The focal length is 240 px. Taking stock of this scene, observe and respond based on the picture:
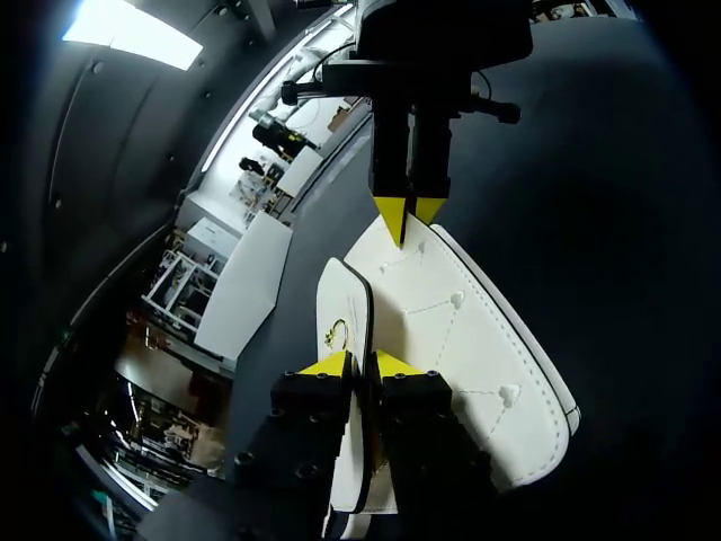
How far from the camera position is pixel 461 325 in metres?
0.093

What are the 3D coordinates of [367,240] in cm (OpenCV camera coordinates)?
(0.6, -2.3, 19.3)

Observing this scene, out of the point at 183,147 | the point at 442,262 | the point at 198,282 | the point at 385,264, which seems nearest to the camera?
the point at 442,262

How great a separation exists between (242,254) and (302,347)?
13.78 inches

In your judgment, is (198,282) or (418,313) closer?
(418,313)

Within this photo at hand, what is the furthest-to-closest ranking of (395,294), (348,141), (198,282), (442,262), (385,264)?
(198,282)
(348,141)
(385,264)
(395,294)
(442,262)

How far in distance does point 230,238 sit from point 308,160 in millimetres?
4149

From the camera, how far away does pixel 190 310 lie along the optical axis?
9.261 ft

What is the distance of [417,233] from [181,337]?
11.185ft

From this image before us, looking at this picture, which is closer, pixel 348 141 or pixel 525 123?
pixel 525 123

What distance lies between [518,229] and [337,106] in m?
5.537

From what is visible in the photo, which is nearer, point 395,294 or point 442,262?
point 442,262

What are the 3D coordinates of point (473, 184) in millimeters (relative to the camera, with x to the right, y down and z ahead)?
(111, -83, 206)

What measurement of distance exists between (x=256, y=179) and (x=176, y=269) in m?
2.826

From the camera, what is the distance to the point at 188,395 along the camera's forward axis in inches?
113.55

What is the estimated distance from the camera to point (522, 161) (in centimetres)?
16.3

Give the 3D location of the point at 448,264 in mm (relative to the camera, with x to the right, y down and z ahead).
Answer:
(43, -2, 109)

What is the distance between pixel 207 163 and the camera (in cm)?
466.0

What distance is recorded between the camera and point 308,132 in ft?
14.709

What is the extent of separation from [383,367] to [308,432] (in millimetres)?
42

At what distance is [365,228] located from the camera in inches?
13.79

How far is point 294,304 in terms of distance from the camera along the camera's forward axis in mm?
426

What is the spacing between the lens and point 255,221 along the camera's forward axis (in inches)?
27.58
